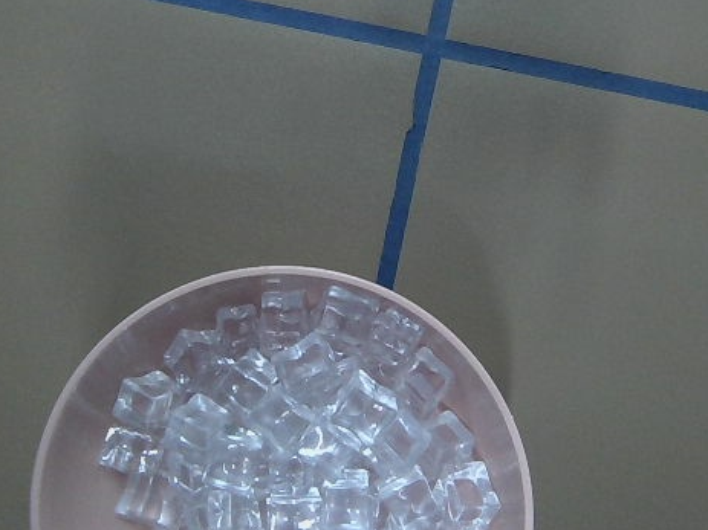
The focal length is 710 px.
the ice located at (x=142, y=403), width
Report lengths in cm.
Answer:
approximately 2.4 cm
